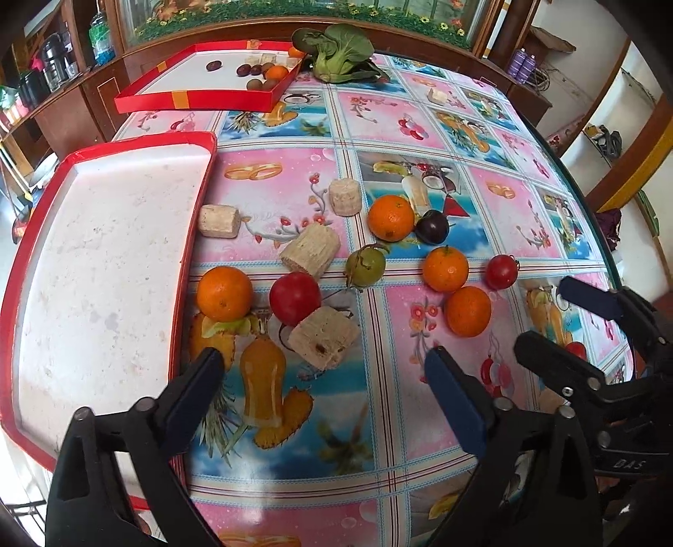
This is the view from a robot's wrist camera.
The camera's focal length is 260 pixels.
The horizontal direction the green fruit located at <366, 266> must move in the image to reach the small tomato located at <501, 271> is right.
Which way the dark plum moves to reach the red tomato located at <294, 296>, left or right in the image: left.
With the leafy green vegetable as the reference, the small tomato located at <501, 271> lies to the right in the picture.
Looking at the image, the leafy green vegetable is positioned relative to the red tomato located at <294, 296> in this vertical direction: up.
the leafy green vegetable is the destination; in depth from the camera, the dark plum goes farther
